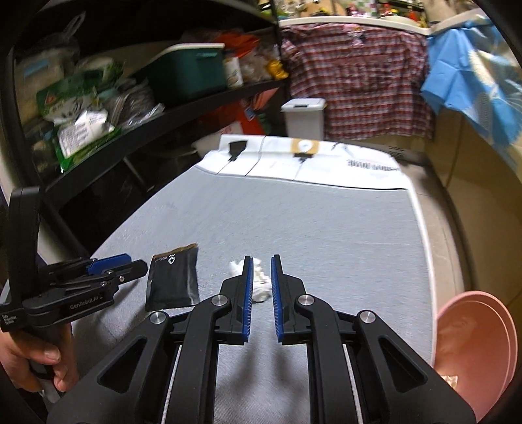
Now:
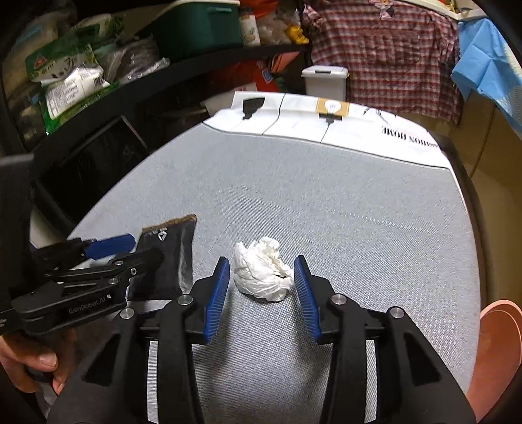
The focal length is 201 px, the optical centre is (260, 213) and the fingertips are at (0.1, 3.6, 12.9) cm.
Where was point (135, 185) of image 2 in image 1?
[143, 221]
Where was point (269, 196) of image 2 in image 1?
[253, 228]
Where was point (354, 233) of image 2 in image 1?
[320, 251]
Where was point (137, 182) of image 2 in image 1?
[144, 218]
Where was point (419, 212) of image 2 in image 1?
[377, 230]
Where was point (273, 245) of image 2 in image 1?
[256, 262]
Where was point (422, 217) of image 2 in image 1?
[381, 234]
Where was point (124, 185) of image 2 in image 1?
[133, 222]
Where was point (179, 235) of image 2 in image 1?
[186, 259]
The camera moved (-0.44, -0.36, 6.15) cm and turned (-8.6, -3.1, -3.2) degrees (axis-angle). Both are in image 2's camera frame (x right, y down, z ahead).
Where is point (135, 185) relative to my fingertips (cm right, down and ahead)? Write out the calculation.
Match in image 1: (143, 221)
Lens distortion: too large to triangulate
Estimated depth ~ 25.7 cm
Right of the camera ~ -18.8 cm
Down from the camera ~ -4.3 cm
Offset = (right, down, depth) - fingertips = (-18.8, -4.3, 25.7) - (0.1, 3.6, 12.9) = (-18.9, -7.9, 12.8) cm
If I closed now, would that point be between the fingertips? no
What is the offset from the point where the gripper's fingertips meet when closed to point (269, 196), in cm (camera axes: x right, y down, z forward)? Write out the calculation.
Match in image 1: (253, 228)
Lens distortion: small
Corrected for the turn = (253, 228) rotated by (8.6, 3.1, 3.2) degrees = (264, 198)
Parallax in x = 264 - 269 = -5 px, too small to triangulate
Estimated depth ~ 20.5 cm
Right of the camera = (x - centre x) * depth / focal length = (269 - 260) * 20.5 / 201 = 0.9 cm
Down from the camera = (y - centre y) * depth / focal length = (196 - 213) * 20.5 / 201 = -1.7 cm
Offset = (right, down, depth) - fingertips = (0.9, -1.7, 20.5) - (0.1, 3.6, 12.9) = (0.8, -5.3, 7.6) cm
If I closed now, would that point be between the fingertips? no
